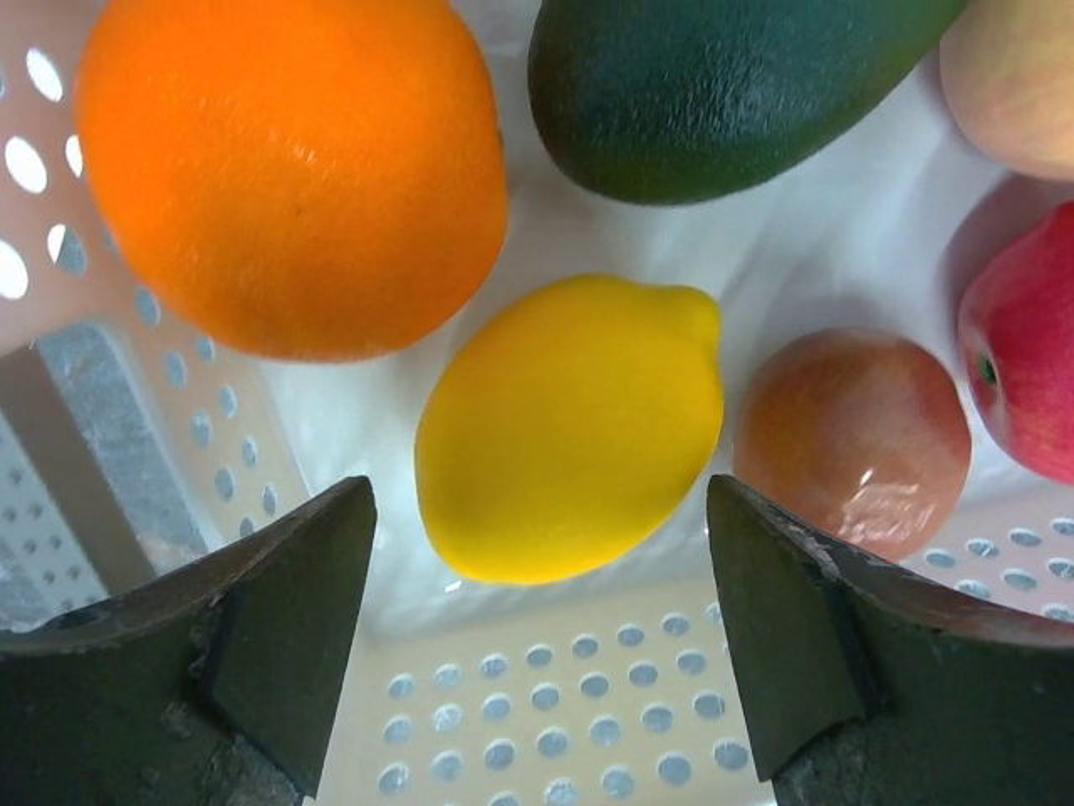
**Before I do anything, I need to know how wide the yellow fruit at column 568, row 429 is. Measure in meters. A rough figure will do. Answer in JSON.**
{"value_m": 0.07}

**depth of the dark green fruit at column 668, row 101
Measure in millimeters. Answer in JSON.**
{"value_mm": 118}

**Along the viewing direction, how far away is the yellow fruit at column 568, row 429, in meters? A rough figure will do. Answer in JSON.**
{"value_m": 0.15}

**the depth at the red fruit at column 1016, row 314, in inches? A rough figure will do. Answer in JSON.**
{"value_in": 6}

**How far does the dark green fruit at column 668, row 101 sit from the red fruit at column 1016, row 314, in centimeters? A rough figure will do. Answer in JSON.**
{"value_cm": 11}

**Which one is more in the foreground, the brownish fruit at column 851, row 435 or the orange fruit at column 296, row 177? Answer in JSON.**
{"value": "orange fruit"}

